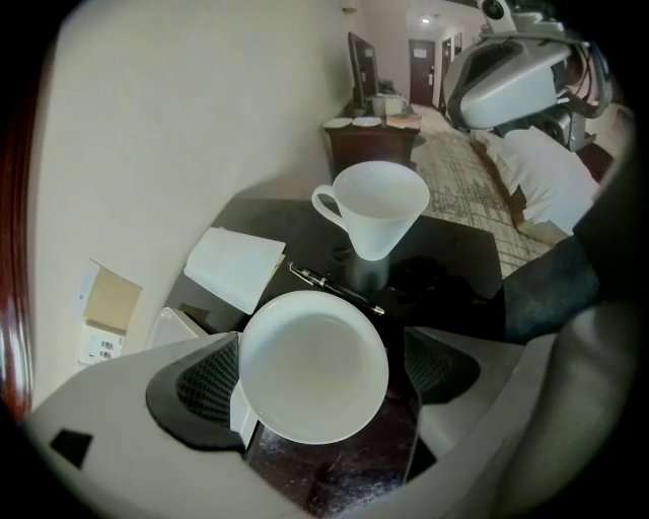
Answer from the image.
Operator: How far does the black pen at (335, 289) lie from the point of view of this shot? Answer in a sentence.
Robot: The range from the camera to the black pen at (335, 289) is 19.7 centimetres.
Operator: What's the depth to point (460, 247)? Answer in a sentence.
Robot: As far as I can tell, point (460, 247) is 18.7 centimetres from the camera.
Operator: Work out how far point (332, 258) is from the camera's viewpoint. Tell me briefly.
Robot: The distance from the camera to point (332, 258) is 22.3 centimetres.
